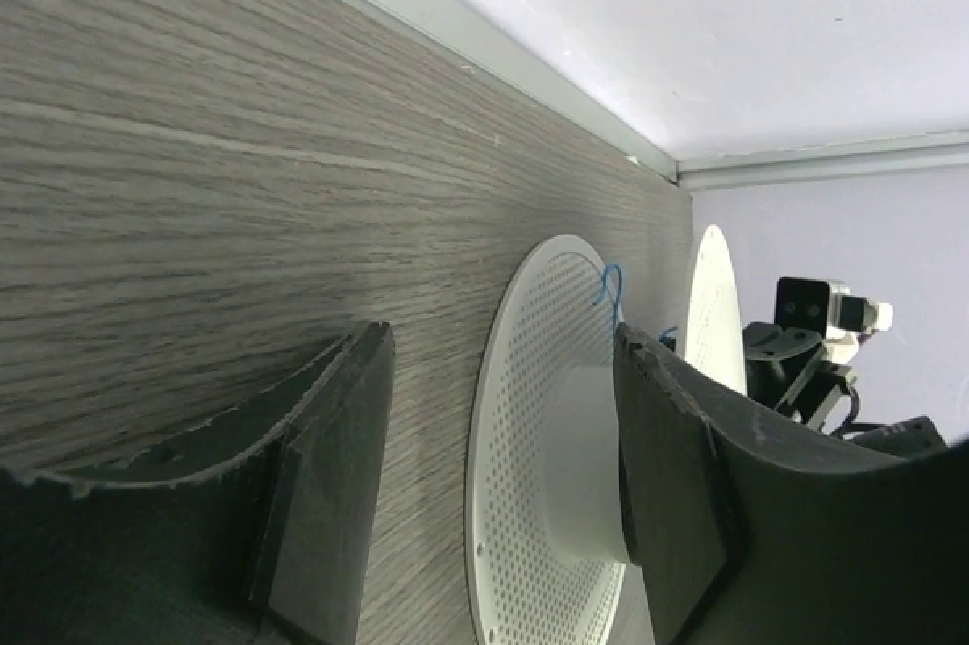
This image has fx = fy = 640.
the white perforated spool located at x=536, y=595 offset from gripper (L/R) = Right: 0.4 inches
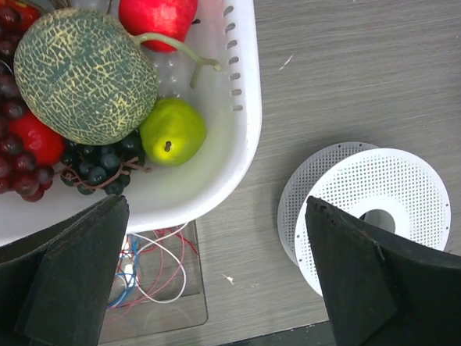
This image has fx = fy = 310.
the basket located at x=167, y=197 offset from gripper (L/R) = Left: 1.7 inches
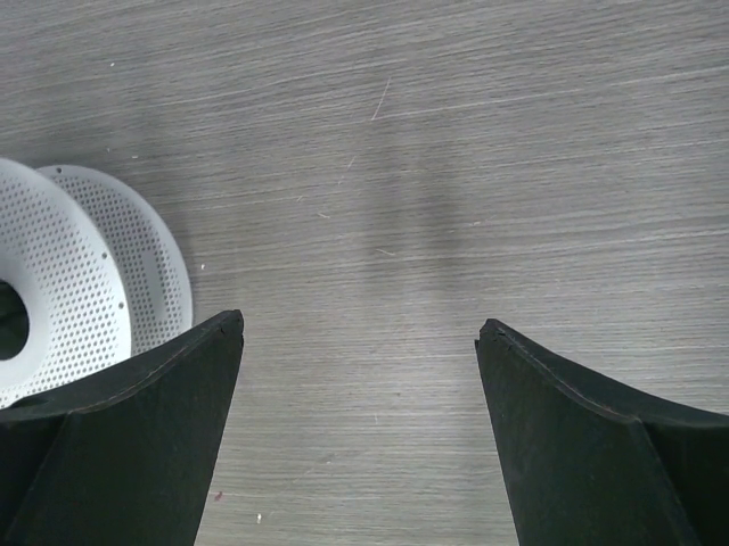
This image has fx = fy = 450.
the white perforated spool located at x=57, y=262 offset from gripper (L/R) = Left: 7.0 inches
